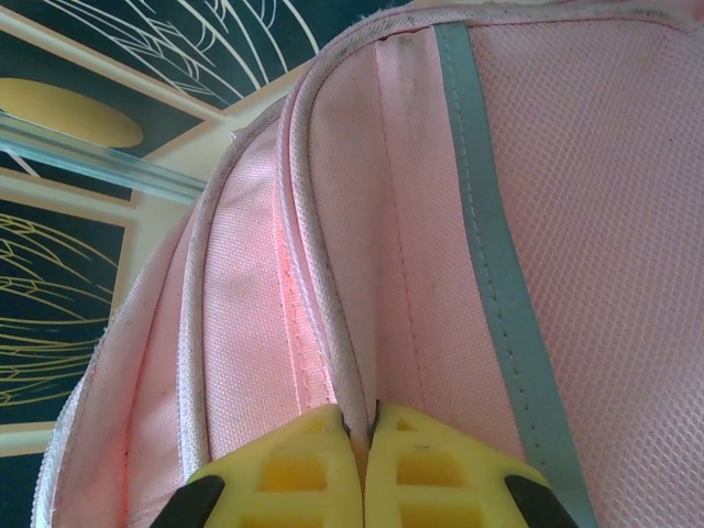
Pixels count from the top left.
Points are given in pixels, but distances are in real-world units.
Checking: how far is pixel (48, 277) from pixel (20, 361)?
122 mm
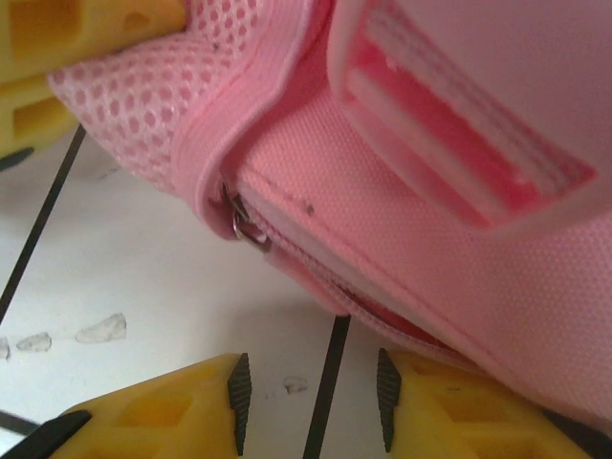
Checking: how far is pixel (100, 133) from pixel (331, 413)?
80 mm
